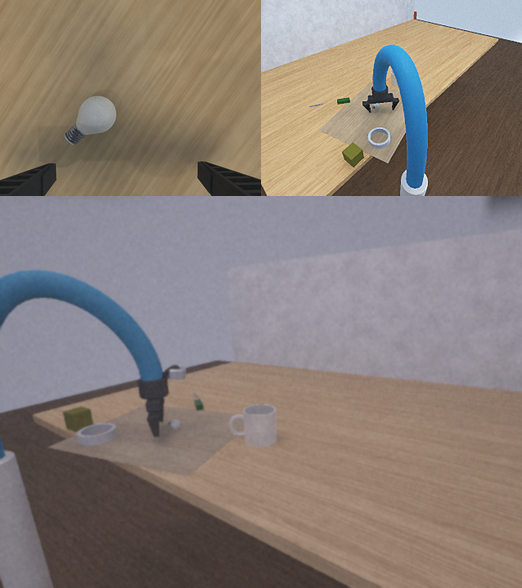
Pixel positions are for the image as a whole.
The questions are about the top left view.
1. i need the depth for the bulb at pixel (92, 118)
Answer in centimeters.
Maybe 12.1 cm.
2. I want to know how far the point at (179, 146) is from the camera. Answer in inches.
It's roughly 6.0 in from the lens.
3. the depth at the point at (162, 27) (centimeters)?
14.5 cm, roughly.
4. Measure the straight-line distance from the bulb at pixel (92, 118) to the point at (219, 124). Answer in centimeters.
About 10.5 cm apart.
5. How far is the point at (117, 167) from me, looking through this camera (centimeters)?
The camera is 15.2 cm from the point at (117, 167).
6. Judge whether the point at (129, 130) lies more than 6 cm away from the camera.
yes
